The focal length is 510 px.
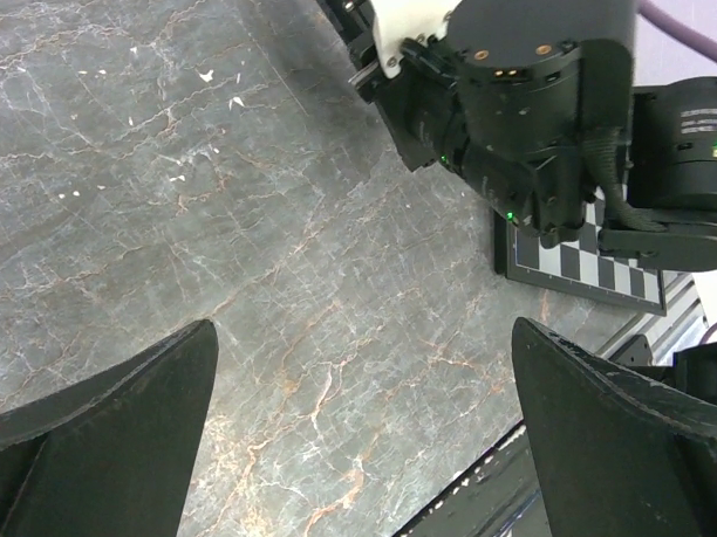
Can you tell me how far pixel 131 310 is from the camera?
0.291 metres

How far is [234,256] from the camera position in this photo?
33.1 cm

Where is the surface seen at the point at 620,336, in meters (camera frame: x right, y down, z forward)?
(0.312, 0.081, 0.594)

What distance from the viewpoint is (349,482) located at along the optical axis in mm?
354

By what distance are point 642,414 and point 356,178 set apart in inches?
13.39

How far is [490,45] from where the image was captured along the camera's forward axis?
18.5 cm

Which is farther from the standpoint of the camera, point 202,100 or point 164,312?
point 202,100

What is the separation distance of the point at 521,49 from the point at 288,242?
0.216 metres

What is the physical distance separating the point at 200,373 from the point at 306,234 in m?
0.235

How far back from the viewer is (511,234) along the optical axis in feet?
1.540

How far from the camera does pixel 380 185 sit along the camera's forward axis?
0.413 metres

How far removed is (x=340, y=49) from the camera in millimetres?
410

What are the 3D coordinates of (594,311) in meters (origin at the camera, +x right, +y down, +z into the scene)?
(0.270, 0.050, 0.571)

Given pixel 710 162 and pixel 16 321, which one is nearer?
pixel 710 162

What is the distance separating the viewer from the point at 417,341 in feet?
1.348

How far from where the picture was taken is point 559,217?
24.9cm

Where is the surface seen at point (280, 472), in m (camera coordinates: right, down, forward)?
(-0.050, 0.131, 0.326)

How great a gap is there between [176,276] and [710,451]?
29.2cm

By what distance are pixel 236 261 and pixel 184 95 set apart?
0.113 meters

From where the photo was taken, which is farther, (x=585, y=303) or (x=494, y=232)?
(x=585, y=303)

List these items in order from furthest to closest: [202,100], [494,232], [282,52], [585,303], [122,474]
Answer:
[585,303], [494,232], [282,52], [202,100], [122,474]

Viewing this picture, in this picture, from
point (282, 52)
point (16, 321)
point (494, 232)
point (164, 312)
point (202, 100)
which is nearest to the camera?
point (16, 321)

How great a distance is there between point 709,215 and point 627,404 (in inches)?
6.65
